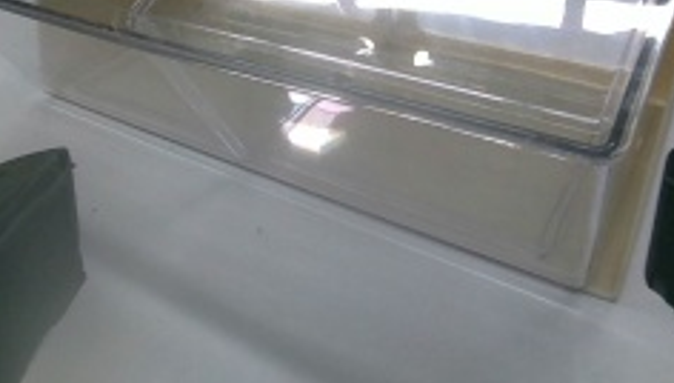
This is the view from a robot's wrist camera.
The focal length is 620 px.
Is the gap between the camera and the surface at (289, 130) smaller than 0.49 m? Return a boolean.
true

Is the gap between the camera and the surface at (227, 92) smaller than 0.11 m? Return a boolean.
false

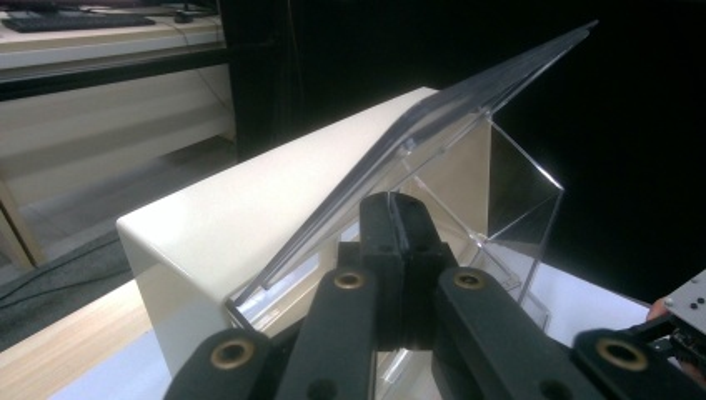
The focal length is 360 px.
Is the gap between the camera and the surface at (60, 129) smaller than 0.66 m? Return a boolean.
false

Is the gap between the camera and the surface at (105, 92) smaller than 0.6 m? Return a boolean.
false

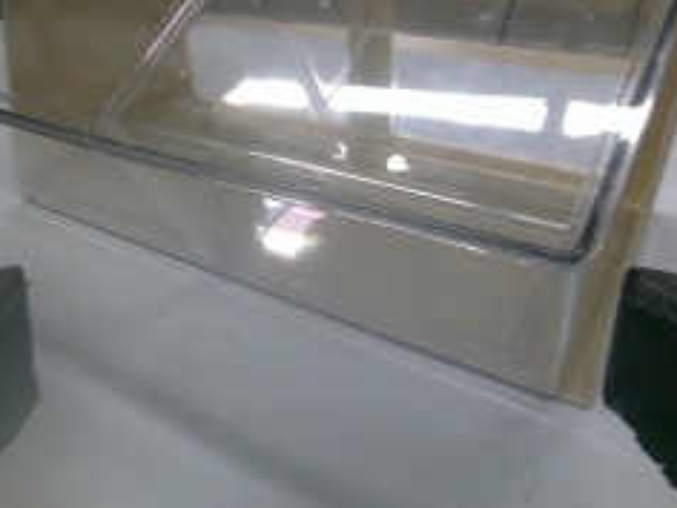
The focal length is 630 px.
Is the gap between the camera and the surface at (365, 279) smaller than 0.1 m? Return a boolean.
false

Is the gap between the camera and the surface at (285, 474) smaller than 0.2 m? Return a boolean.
true

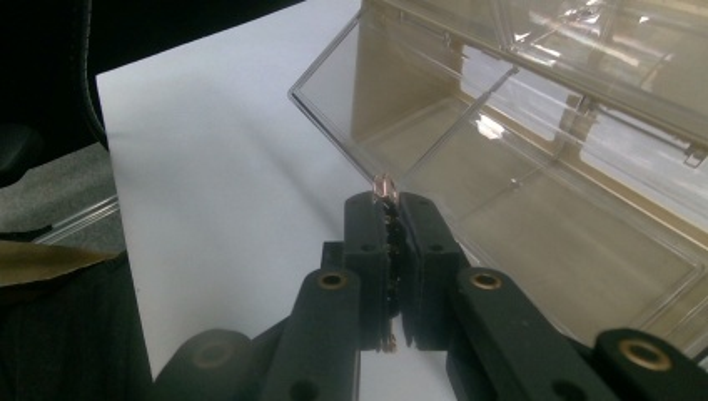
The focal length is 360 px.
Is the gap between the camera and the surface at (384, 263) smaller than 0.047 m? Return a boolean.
false

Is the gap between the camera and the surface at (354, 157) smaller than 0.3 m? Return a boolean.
true

